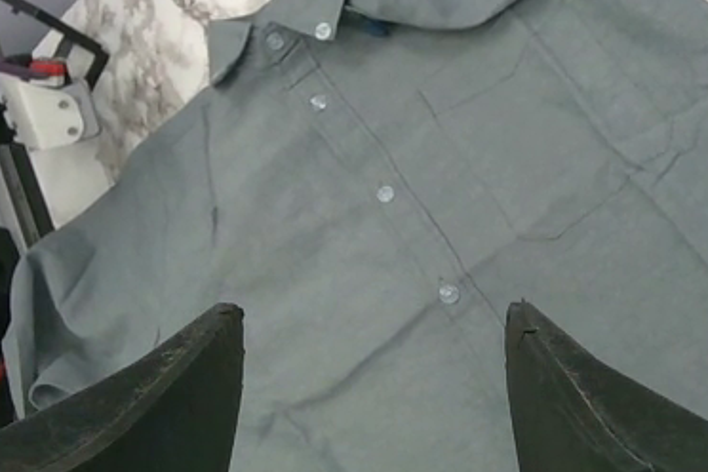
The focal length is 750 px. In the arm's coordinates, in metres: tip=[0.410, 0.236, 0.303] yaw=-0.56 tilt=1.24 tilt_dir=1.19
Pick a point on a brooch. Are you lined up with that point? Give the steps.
Brooch: pixel (375, 27)
Where the gripper would land if lowered vertically: (645, 409)
Gap right in the image ≈ -0.151 m
Gap up in the image ≈ 0.265 m
Image right, in the arm's axes = (cos(yaw), sin(yaw)) = (cos(-0.56), sin(-0.56)) = (0.847, -0.531)
Image up, in the arm's axes = (-sin(yaw), cos(yaw)) = (0.531, 0.847)
Move = gap right × image right + gap up × image up = -0.151 × (0.847, -0.531) + 0.265 × (0.531, 0.847) = (0.013, 0.305) m
New position = tip + move = (0.410, 0.236) + (0.013, 0.305) = (0.423, 0.541) m
Distance to move = √(0.013² + 0.305²) = 0.305 m
Lined up (within 0.02 m)? 0.305 ≥ 0.02, so no
